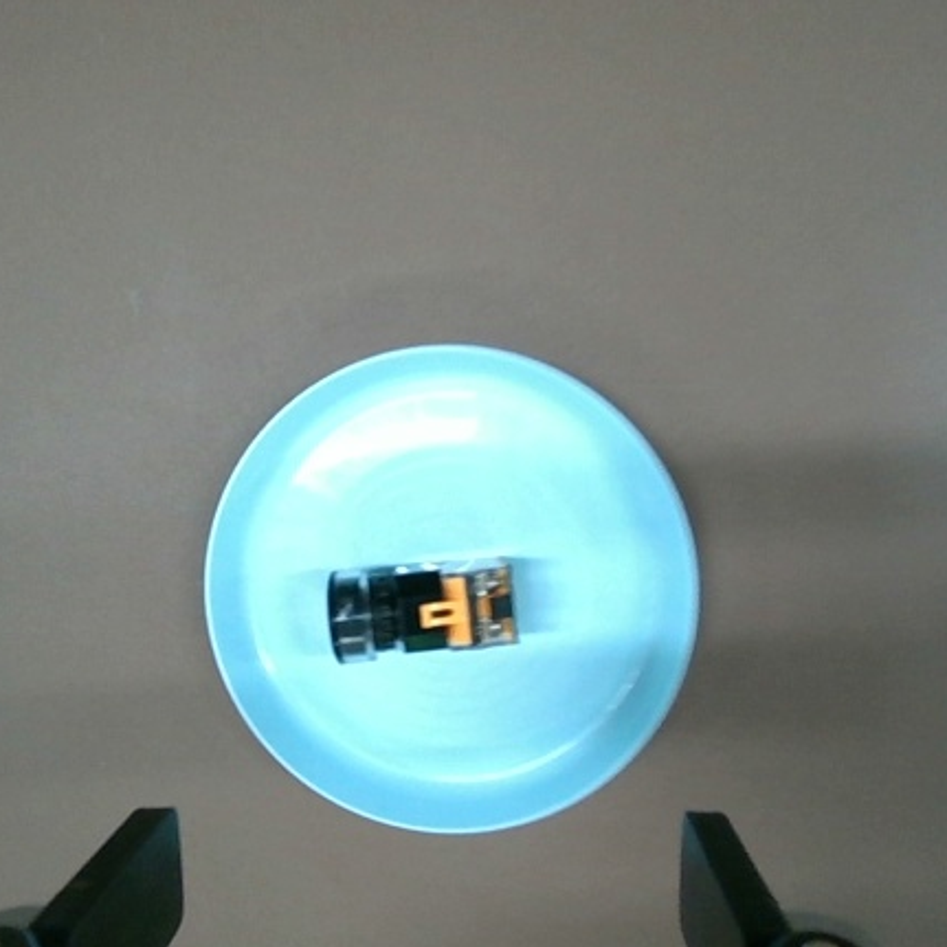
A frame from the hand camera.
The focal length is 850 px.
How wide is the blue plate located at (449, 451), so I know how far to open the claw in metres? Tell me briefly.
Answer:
0.187 m wide.
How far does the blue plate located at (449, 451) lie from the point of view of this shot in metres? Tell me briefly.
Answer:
0.325 m, roughly.
